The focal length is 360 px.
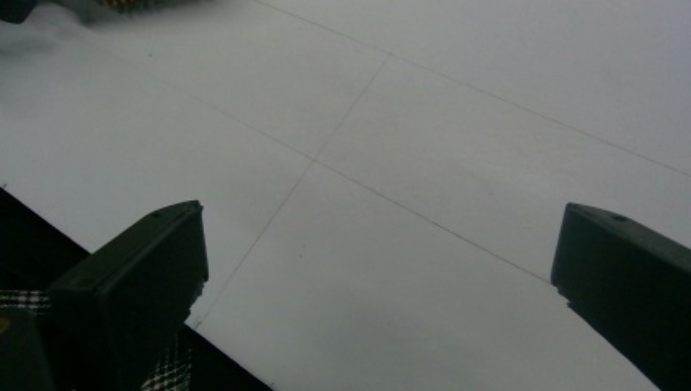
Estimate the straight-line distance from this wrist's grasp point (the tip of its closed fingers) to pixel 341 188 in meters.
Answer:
0.089

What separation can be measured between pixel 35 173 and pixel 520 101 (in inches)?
11.81

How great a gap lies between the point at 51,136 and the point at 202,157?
0.343ft

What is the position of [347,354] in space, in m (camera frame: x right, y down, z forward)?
(0.001, 0.075, 0.166)

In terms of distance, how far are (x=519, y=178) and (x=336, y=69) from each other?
5.17 inches

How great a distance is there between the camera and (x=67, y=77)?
0.244 meters

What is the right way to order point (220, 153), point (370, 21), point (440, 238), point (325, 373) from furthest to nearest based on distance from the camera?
point (370, 21) → point (220, 153) → point (440, 238) → point (325, 373)

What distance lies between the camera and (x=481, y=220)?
0.618ft

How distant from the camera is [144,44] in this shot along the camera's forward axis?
0.252 meters

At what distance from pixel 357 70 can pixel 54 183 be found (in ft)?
0.650

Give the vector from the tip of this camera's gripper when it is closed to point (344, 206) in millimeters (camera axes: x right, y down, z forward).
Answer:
(-9, 0, 83)

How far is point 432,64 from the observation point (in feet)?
0.758

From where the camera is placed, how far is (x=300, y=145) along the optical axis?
0.695 feet

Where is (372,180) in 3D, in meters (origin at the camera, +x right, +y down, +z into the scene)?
(0.016, -0.008, 0.201)

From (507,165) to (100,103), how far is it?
26.0cm

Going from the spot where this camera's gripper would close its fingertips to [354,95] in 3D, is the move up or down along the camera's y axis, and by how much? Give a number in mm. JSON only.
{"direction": "up", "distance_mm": 70}

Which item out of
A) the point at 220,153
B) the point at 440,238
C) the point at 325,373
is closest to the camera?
the point at 325,373

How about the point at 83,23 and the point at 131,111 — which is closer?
the point at 131,111

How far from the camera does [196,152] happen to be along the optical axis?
0.702 feet

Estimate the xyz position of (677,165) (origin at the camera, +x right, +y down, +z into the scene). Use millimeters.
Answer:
(185, -17, 196)

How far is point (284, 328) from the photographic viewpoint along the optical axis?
17.2 centimetres

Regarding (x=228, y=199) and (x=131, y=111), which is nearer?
(x=228, y=199)

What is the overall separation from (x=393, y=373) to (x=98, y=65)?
0.900 ft

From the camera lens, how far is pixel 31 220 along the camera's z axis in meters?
0.203

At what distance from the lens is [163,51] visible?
0.814ft

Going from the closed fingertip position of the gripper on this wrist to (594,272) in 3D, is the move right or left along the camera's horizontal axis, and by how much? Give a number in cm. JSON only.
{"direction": "right", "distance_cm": 5.0}

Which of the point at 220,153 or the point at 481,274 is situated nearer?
the point at 481,274
